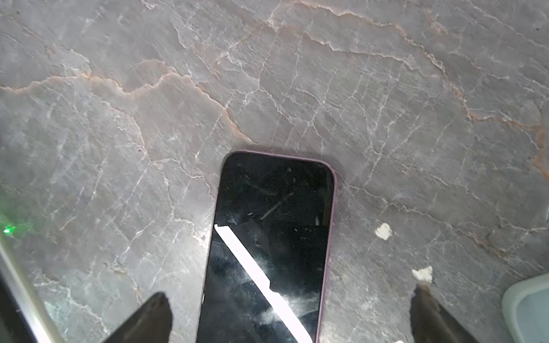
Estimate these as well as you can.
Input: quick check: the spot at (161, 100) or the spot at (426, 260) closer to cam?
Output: The spot at (426, 260)
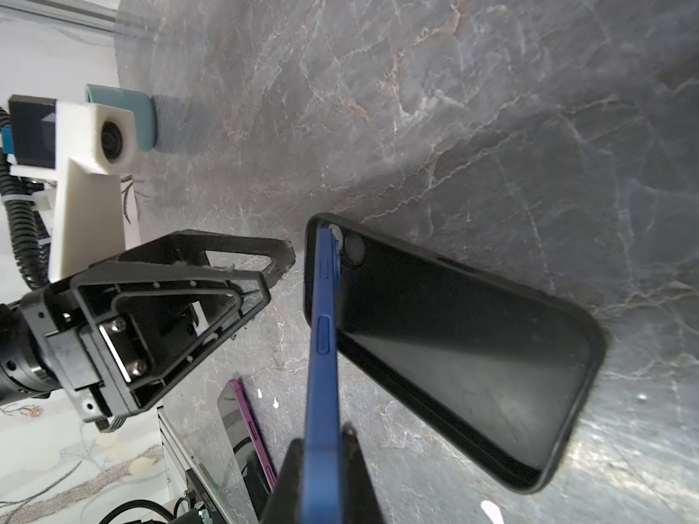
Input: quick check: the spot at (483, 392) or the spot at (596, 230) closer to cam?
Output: The spot at (596, 230)
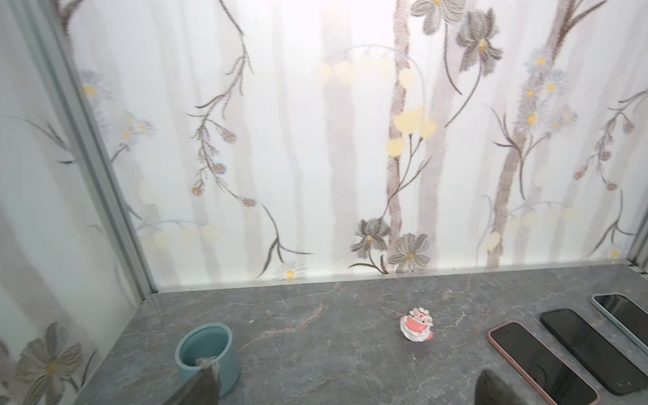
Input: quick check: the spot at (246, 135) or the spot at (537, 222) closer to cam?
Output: The spot at (246, 135)
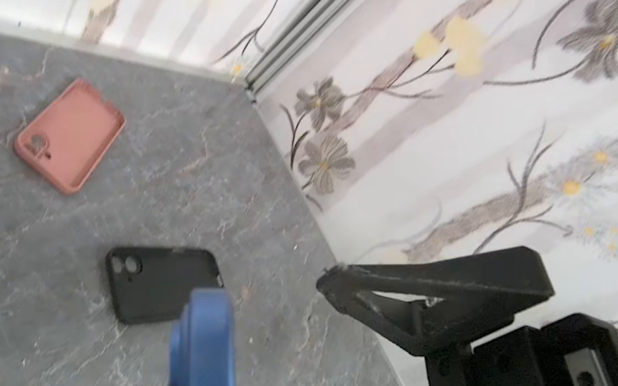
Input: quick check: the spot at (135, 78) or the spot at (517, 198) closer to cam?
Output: The spot at (135, 78)
